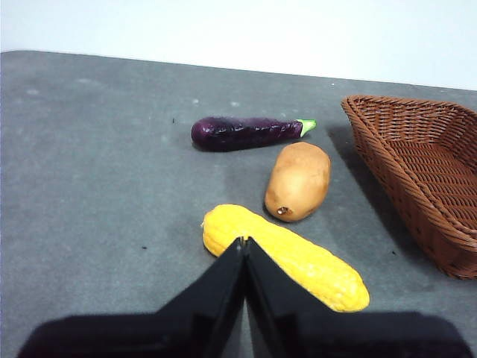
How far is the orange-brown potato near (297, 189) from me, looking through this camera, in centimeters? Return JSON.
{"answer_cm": 29.3}
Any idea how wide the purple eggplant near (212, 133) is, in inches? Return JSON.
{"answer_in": 1.5}
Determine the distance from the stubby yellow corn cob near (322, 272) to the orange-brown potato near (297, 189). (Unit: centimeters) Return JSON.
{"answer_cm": 8.5}
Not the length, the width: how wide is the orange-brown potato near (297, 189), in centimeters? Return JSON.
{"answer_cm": 5.4}
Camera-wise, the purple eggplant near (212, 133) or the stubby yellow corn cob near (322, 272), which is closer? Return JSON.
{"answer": "stubby yellow corn cob"}
